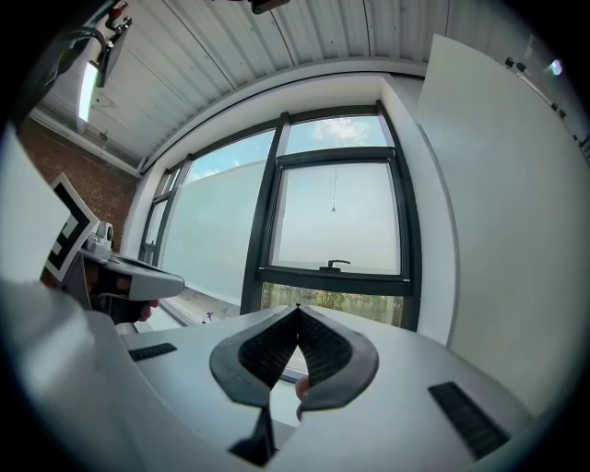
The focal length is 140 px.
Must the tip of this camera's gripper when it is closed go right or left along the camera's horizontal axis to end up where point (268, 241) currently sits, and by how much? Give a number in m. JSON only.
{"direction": "left", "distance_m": 0.173}

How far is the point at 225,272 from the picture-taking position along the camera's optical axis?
0.992 m

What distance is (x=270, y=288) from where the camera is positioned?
87.9 cm

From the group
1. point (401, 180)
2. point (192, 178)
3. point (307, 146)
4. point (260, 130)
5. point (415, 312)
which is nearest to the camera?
point (415, 312)

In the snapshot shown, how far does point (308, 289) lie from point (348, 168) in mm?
872

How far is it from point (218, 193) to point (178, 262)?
887mm

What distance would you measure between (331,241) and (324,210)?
0.213 meters

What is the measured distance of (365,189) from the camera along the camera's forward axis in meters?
0.830

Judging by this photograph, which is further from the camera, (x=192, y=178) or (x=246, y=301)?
(x=192, y=178)

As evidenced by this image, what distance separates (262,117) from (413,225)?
1710 millimetres

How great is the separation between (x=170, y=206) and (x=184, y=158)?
94.9 centimetres

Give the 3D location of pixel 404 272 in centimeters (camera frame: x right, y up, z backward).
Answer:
(53.7, -17.7, -58.5)

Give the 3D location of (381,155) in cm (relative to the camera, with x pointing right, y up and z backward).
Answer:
(54.9, 53.4, -74.9)

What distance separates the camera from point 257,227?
86.5cm

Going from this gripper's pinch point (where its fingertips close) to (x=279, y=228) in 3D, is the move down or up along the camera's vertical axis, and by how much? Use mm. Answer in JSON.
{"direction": "up", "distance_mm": 114}

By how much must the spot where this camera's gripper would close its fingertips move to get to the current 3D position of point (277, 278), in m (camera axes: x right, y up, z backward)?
(-0.105, -0.192, -0.683)

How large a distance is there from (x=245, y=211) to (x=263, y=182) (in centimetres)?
27.5

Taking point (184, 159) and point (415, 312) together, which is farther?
point (184, 159)

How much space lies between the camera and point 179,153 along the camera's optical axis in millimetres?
1685

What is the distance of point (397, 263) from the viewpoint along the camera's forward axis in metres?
0.657

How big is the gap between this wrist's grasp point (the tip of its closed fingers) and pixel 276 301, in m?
0.839

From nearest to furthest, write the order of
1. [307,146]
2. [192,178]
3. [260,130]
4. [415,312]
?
[415,312] < [307,146] < [260,130] < [192,178]

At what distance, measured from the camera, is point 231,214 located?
110.2cm

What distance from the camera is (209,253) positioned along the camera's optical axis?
1.095 m

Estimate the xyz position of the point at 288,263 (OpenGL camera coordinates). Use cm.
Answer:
(-5.6, -16.6, -86.6)

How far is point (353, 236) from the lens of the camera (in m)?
0.785

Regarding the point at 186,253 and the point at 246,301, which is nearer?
the point at 246,301
